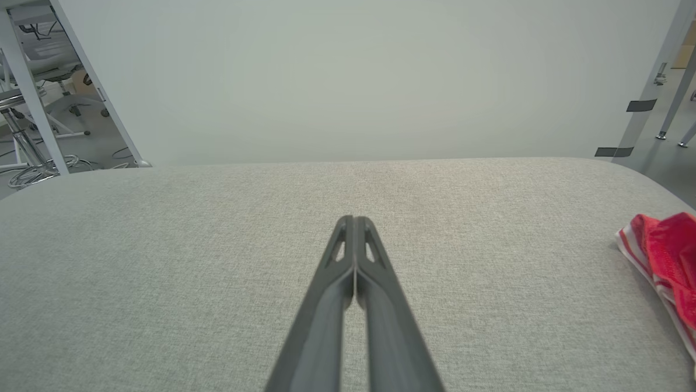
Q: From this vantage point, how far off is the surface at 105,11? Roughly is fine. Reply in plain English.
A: Looking through the camera, the surface at 105,11 is about 0.60 meters away.
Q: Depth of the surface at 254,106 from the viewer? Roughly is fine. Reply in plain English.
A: In camera coordinates, the surface at 254,106 has a depth of 0.66 meters.
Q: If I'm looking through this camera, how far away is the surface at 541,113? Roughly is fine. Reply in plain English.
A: Seen from the camera, the surface at 541,113 lies at a depth of 0.54 meters.
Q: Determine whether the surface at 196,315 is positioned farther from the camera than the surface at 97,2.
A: no
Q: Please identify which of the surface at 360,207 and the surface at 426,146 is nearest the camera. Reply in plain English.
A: Comparing how far the surface at 360,207 and the surface at 426,146 are from the camera, the nearer is the surface at 360,207.
